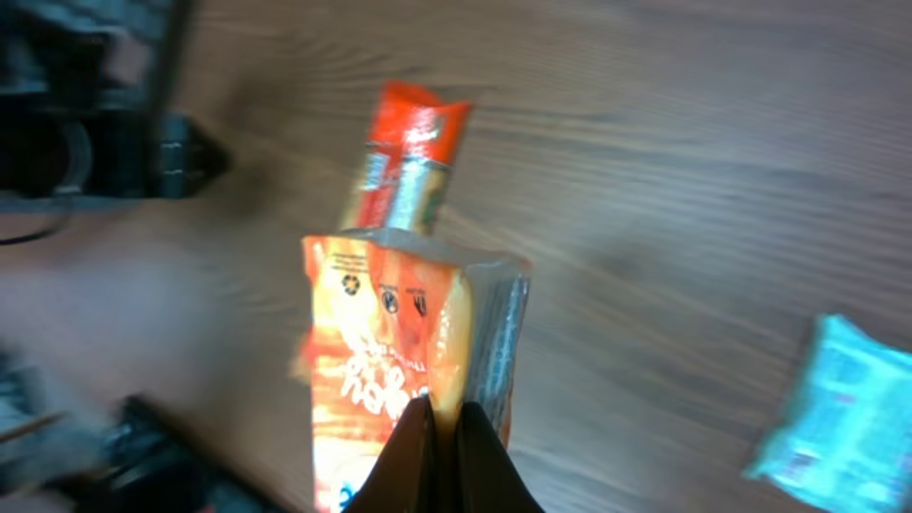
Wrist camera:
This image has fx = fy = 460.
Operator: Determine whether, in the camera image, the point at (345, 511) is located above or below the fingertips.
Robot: below
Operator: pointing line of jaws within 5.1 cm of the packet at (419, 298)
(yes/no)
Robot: yes
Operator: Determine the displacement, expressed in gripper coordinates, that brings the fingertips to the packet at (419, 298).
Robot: left by 0.7 cm / up by 2.3 cm / forward by 1.2 cm
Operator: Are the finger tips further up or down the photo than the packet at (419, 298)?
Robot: down
